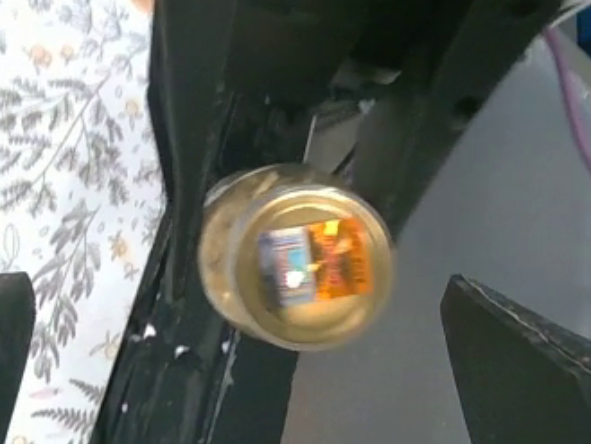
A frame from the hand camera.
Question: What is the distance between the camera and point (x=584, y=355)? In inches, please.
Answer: 4.0 inches

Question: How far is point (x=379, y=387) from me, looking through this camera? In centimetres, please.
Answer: 54.9 centimetres

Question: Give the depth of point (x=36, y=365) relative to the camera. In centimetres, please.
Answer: 38.3 centimetres

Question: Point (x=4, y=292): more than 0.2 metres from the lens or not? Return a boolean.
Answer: false

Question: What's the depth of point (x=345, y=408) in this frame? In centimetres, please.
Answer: 52.1 centimetres

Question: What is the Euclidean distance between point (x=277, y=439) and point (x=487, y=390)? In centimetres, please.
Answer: 36.9 centimetres

